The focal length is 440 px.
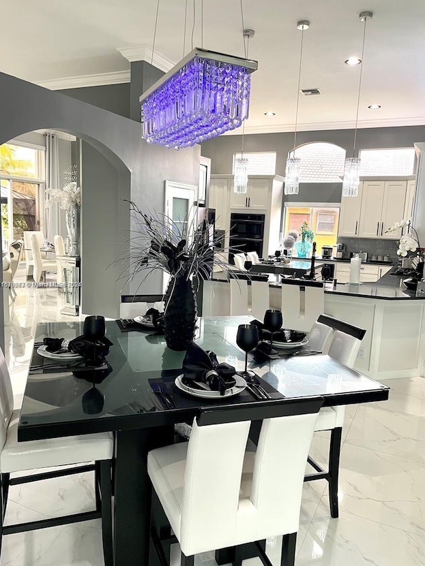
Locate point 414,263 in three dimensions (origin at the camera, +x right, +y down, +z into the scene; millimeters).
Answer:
(2874, -281, 6208)

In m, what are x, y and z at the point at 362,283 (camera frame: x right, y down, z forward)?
(1.76, 0.01, 5.12)

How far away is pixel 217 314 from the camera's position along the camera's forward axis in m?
5.17

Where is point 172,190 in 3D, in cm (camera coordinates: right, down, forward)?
(-53, -123, 577)

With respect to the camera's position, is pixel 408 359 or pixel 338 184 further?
pixel 338 184

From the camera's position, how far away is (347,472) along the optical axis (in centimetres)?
275

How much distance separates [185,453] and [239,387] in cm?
36

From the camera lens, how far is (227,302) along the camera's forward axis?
5093 mm

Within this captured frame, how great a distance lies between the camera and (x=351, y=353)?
234 centimetres

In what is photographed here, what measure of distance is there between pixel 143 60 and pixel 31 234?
16.7 feet

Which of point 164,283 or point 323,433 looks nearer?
point 323,433

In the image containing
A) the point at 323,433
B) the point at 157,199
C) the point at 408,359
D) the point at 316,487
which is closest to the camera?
the point at 316,487

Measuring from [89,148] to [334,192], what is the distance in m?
4.79

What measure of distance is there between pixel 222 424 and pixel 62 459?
87cm

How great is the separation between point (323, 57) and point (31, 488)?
199 inches

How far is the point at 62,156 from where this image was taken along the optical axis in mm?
11000

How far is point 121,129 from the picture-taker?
487 cm

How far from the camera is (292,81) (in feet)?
19.3

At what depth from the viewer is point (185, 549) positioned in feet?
4.76

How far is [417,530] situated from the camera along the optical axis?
225 centimetres

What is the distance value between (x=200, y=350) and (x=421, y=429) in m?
2.44

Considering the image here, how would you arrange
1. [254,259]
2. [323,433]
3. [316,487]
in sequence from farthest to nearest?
1. [254,259]
2. [323,433]
3. [316,487]

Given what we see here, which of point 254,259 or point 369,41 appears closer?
point 369,41
